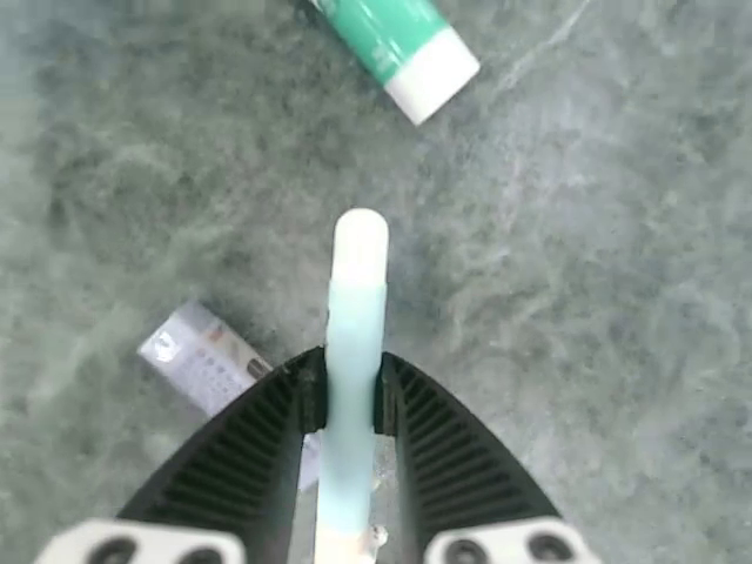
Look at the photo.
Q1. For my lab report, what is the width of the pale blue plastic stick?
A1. roughly 1.1 centimeters

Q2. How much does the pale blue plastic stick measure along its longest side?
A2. roughly 8.3 centimeters

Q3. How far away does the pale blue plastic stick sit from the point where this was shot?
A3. roughly 12.4 centimeters

